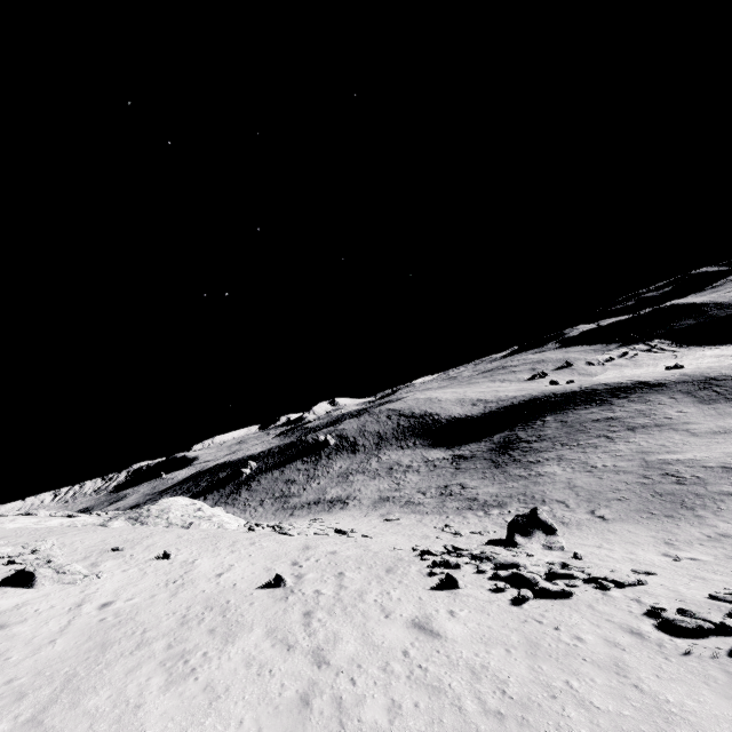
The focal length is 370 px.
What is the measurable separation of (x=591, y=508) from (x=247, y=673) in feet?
92.9

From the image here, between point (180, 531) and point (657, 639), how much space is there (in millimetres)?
26187

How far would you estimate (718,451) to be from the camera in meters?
33.2

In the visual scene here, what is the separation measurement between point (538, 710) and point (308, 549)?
1512 cm

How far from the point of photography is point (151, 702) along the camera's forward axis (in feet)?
27.0

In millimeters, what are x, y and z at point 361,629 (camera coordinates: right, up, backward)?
(-118, -7794, -10820)

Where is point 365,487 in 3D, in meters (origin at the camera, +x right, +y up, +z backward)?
(-0.10, -21.23, -63.78)

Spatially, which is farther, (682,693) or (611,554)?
(611,554)

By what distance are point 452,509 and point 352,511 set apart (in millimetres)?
17468

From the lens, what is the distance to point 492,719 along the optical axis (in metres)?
7.27

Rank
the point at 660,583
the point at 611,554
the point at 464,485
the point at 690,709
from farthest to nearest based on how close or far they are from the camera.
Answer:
the point at 464,485, the point at 611,554, the point at 660,583, the point at 690,709

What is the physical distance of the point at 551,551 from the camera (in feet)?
69.9

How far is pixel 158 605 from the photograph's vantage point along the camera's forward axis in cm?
1311

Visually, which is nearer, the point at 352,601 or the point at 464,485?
the point at 352,601

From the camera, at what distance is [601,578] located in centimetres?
1395

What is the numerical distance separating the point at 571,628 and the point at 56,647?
14725 mm

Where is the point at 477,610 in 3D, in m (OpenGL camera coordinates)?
(3.62, -7.92, -11.87)

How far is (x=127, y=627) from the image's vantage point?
11609 millimetres

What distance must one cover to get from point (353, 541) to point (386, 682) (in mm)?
16036

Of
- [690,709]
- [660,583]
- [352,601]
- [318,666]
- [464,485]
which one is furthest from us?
[464,485]

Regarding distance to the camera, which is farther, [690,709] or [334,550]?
[334,550]

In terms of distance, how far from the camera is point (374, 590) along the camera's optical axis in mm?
13812

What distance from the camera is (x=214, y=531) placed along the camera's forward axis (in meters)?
26.0
